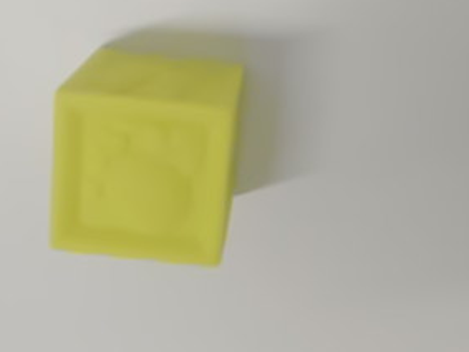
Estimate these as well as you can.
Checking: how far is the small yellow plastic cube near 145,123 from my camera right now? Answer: 25.9 centimeters
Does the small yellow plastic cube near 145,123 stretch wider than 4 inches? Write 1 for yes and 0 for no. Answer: 0
